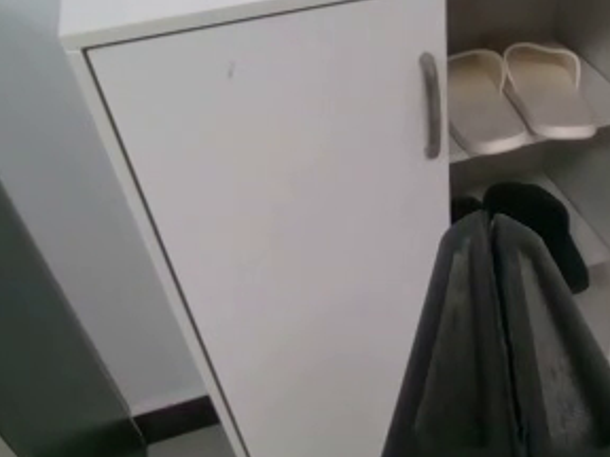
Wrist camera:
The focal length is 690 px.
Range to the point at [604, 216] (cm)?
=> 84.5 cm.
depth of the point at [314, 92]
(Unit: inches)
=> 21.6 in.
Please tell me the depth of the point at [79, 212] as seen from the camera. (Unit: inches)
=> 36.7 in.
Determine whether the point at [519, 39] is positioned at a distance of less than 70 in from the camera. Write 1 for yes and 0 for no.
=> 1
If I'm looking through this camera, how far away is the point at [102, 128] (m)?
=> 0.528 m.
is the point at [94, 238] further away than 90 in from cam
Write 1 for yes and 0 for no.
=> 0
